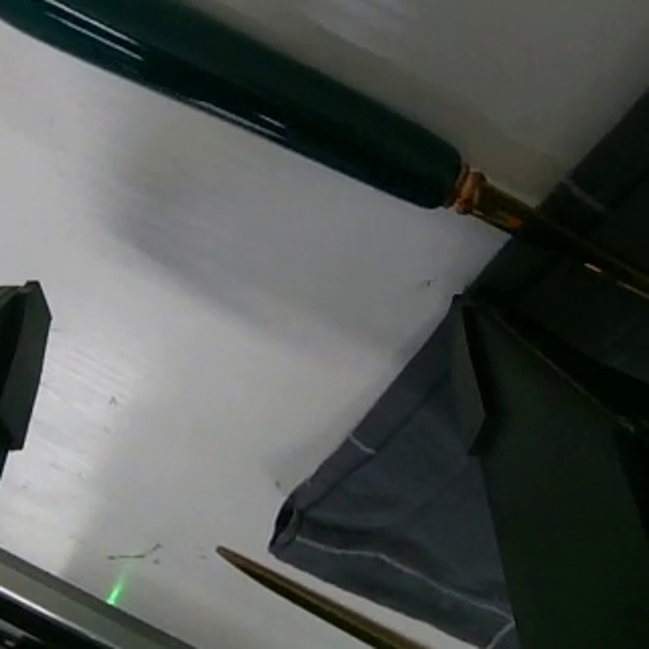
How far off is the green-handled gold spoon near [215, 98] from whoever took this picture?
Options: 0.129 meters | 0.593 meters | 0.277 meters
0.129 meters
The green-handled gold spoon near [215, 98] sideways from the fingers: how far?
left: 0.004 meters
